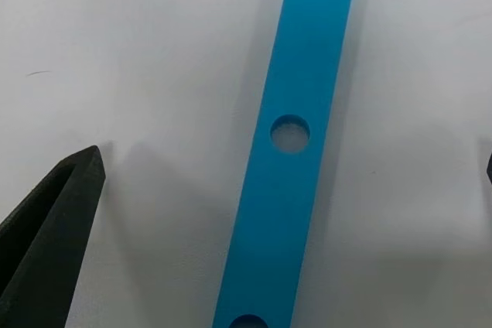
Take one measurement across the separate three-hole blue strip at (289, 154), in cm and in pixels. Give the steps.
True span ~ 1.8 cm
Edge pixels: (251, 146), (321, 161)
Span in the image = sqrt((321 - 251)**2 + (161 - 146)**2) = 72 px
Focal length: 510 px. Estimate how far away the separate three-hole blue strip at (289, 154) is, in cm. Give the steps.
Depth = focal length * true span / span in the image = 510 * 1.8 / 72 = 12.8 cm
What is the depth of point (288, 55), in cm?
13.8
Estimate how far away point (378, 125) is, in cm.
14.2
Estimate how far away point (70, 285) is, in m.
0.10
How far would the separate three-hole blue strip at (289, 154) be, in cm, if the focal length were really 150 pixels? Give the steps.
Depth = focal length * true span / span in the image = 150 * 1.8 / 72 = 3.8 cm
